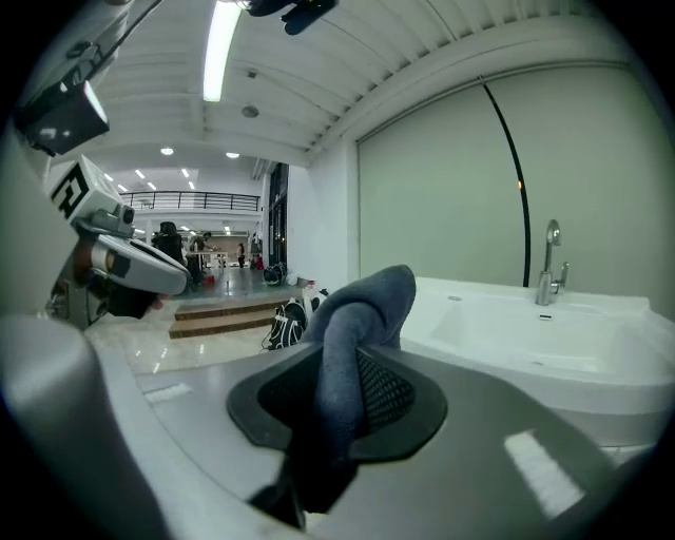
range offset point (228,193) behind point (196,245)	2.36 m.
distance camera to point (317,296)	1.98 m.
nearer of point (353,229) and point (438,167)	Point (438,167).
